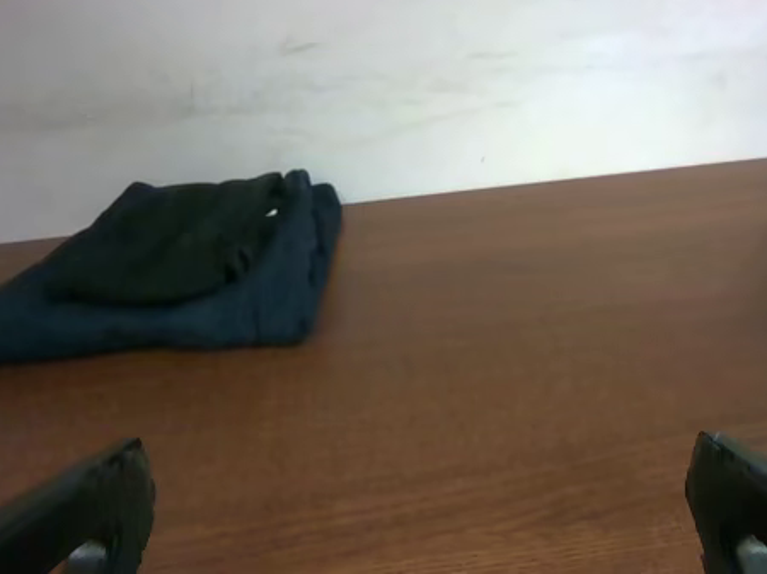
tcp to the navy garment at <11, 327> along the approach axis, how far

264mm

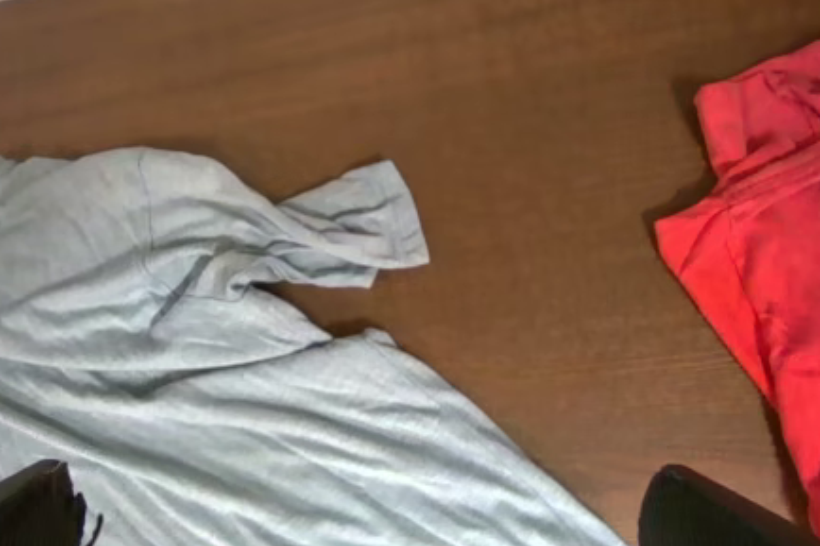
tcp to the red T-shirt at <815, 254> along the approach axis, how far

256mm

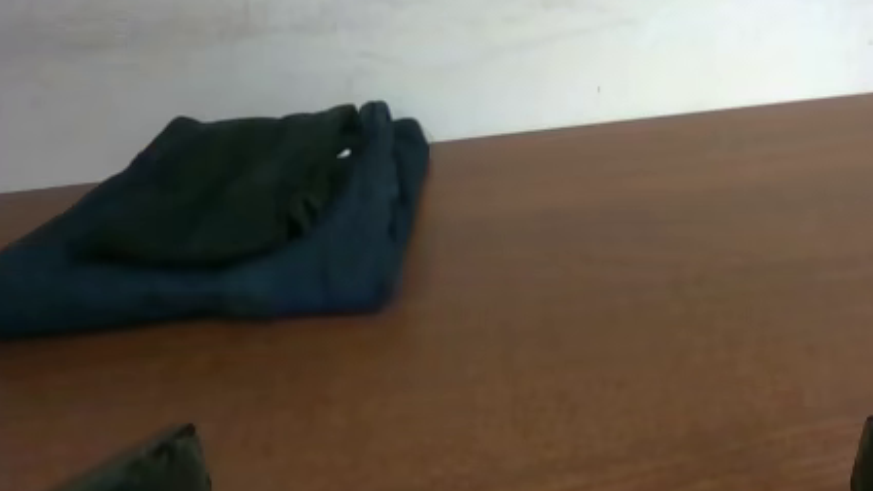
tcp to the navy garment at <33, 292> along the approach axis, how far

261mm

